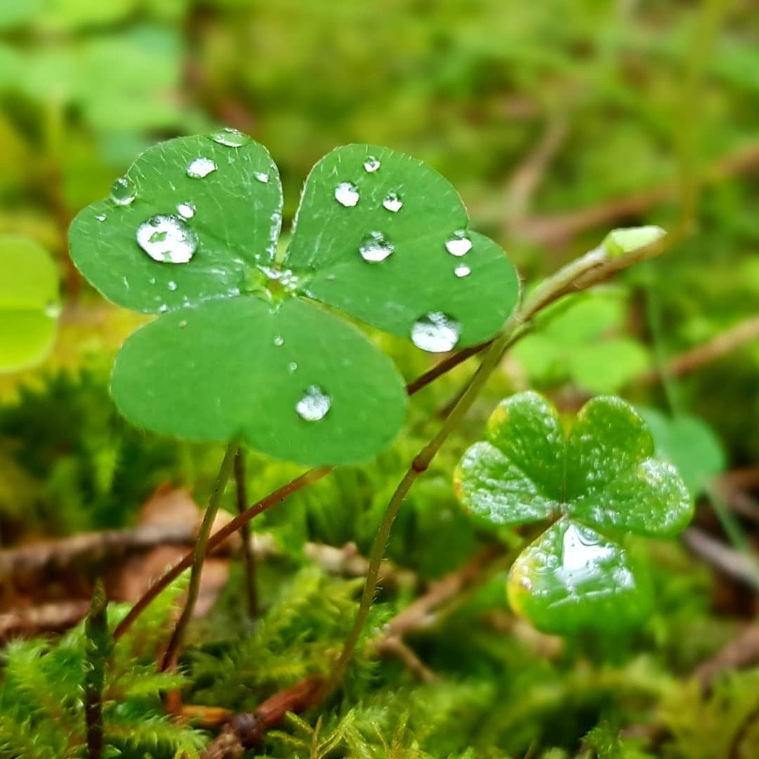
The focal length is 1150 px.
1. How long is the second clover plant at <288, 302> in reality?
3.9 centimeters.
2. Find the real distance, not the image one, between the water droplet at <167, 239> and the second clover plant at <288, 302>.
1.3 centimeters.
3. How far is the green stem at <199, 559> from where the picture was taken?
10.5 centimeters.
